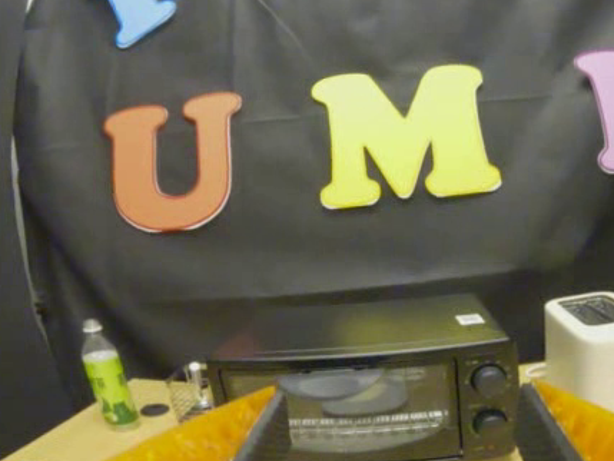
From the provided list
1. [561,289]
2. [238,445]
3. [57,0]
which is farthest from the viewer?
[57,0]

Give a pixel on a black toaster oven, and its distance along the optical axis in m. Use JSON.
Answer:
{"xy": [369, 382], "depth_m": 0.424}

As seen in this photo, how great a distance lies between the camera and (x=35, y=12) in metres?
0.99

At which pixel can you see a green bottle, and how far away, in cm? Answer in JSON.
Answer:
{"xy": [103, 375], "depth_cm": 62.9}

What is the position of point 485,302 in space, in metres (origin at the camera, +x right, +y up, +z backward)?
(0.326, -0.156, -0.811)

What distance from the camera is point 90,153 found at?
37.80 inches

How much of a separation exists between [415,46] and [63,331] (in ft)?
3.47

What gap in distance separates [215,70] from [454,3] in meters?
0.54

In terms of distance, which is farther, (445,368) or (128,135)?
(128,135)

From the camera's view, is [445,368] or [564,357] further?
[564,357]

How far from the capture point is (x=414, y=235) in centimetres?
84.8

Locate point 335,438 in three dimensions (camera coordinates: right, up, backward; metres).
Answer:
(0.022, -0.267, -0.477)

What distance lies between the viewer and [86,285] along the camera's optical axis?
95.0cm

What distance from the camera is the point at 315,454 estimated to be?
0.49m

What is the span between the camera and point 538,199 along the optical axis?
80.8 cm

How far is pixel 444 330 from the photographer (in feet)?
1.60

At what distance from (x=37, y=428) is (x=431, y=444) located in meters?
0.92

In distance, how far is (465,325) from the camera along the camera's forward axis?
1.618 feet

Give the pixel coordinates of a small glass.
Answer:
(189,390)

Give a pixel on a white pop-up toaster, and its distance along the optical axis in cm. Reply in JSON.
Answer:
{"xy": [607, 352], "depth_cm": 42.5}

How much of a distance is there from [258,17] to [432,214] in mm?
615
